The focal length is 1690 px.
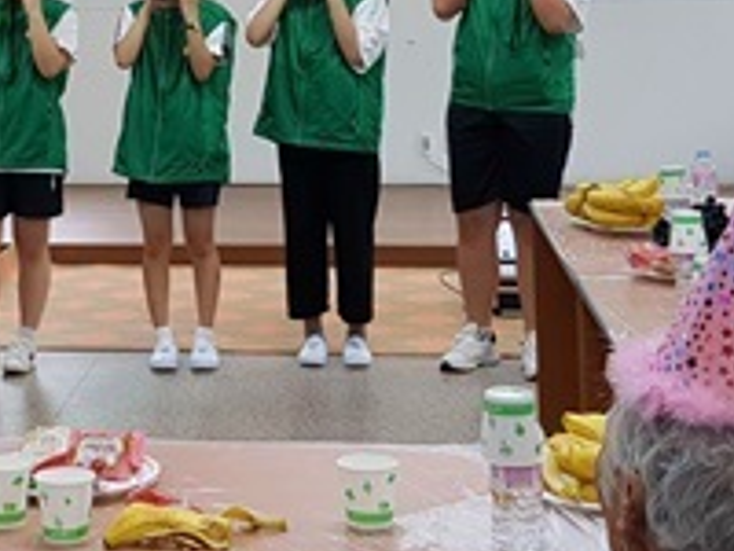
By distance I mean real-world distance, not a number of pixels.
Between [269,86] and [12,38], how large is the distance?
2.86 feet

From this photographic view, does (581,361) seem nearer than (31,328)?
Yes

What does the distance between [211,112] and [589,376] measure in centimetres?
192

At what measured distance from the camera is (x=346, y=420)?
5.13 meters

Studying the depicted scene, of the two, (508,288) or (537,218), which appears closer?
(537,218)

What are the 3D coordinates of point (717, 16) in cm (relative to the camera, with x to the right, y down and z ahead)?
(176, -132, 882)

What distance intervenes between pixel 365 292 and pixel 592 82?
3514 millimetres

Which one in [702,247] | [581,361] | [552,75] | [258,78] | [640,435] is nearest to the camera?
[640,435]

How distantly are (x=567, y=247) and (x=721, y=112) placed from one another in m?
5.09

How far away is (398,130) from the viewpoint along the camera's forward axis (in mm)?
9029

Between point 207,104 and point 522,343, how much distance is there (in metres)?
1.44

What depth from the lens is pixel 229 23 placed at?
5658 millimetres

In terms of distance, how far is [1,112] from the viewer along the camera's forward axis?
5486 mm

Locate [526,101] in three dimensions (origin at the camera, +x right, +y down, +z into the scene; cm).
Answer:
(49, -55, 536)

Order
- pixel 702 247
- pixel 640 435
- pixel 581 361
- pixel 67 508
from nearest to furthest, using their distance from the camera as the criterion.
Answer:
pixel 640 435, pixel 67 508, pixel 702 247, pixel 581 361

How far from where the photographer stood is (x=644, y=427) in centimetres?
148

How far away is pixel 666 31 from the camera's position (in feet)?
29.0

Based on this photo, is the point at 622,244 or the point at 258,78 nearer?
the point at 622,244

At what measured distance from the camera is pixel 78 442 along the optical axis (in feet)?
7.61

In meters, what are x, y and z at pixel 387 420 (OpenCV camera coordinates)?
(0.05, 0.43, 5.15)

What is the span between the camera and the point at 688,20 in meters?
8.83

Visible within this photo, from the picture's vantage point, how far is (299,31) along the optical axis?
5.52m

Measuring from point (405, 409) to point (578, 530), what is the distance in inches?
125
